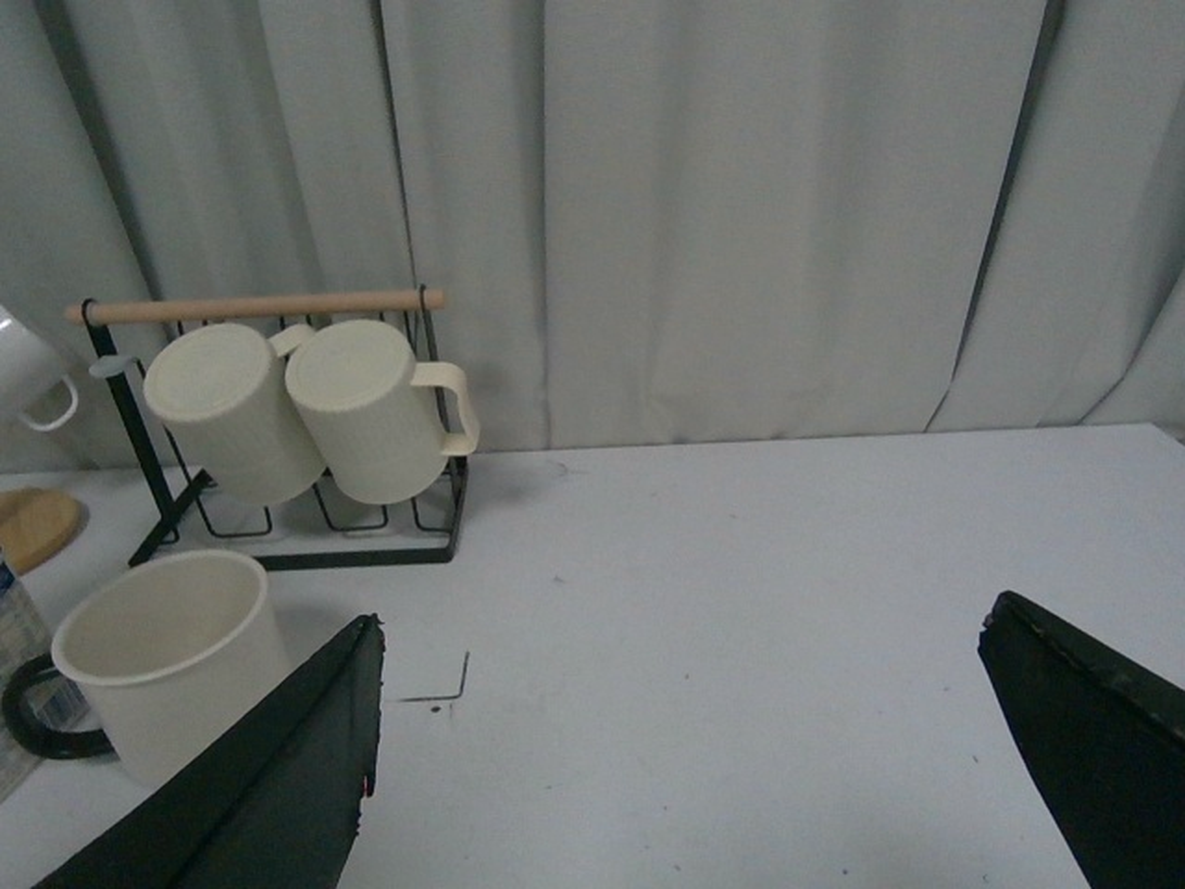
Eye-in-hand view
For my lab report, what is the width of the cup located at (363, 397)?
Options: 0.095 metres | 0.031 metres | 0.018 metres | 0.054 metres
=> 0.095 metres
